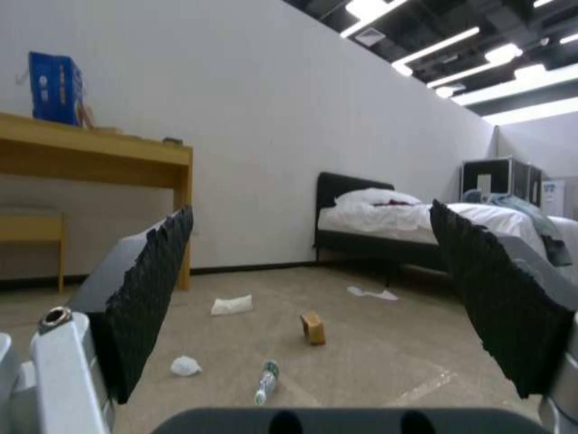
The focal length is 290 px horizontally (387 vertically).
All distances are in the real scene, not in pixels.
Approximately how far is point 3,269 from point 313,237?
2546mm

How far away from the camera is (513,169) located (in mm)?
4692

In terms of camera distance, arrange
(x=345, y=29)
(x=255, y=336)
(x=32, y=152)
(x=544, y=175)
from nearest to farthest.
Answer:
(x=255, y=336), (x=32, y=152), (x=544, y=175), (x=345, y=29)

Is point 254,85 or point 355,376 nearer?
point 355,376

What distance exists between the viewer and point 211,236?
262.7 cm

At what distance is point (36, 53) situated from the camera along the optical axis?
1657 mm

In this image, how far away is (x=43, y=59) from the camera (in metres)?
1.665

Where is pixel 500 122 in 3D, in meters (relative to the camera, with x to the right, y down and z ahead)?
(4.355, -1.489, 6.056)

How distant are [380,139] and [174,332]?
3366mm

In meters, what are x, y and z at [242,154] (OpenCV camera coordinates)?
(-0.460, -0.455, 2.799)

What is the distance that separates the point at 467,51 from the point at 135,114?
7.500m

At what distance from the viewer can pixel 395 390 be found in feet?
3.388

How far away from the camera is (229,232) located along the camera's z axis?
272.9cm

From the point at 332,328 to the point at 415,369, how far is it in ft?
1.548

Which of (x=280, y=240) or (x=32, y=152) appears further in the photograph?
(x=280, y=240)

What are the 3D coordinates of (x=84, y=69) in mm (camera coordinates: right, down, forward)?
(-1471, -792, 2074)

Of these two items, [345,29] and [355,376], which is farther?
[345,29]

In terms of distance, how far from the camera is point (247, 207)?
2833mm

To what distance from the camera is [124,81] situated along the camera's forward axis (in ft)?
7.289

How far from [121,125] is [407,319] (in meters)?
2.267

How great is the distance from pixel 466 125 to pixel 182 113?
5112 mm

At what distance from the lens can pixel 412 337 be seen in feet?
4.900

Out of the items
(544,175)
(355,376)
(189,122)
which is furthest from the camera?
(544,175)
